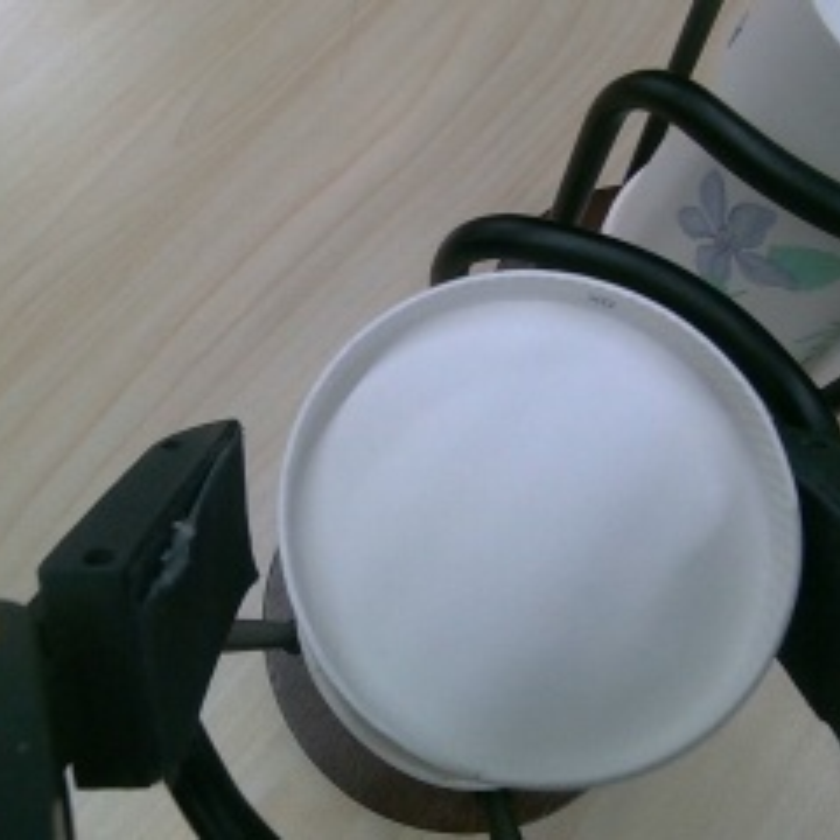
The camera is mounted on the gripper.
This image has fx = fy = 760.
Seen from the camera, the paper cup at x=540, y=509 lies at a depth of 7.4 centimetres.
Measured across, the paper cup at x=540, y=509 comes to 5.1 centimetres.
